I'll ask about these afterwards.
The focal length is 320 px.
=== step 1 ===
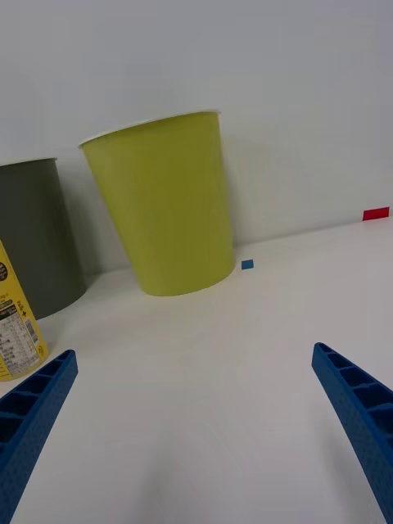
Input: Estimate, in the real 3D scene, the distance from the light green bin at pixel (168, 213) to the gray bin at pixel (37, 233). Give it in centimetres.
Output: 20.8
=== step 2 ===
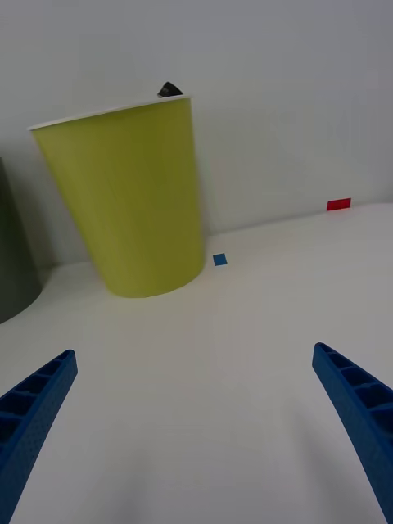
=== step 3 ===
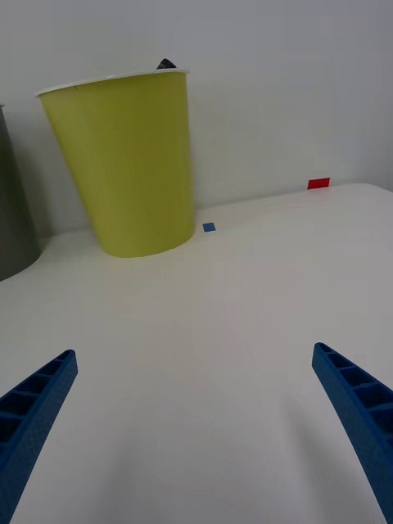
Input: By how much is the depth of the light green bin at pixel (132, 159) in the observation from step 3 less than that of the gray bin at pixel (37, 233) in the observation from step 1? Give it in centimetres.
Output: 7.0
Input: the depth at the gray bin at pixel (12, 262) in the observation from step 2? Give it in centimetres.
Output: 44.1
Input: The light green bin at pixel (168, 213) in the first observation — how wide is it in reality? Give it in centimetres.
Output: 17.3
